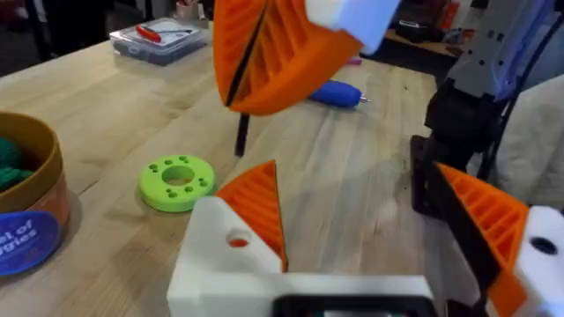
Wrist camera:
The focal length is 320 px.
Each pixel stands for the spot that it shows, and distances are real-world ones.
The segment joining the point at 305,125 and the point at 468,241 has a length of 45.1 cm.
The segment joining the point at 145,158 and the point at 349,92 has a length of 38.1 cm.
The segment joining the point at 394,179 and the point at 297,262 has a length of 21.9 cm.
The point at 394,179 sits 47.2 cm from the camera.
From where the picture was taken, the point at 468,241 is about 12.2 cm away.
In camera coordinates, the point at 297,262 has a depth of 33.4 cm.
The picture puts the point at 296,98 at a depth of 13.2 cm.
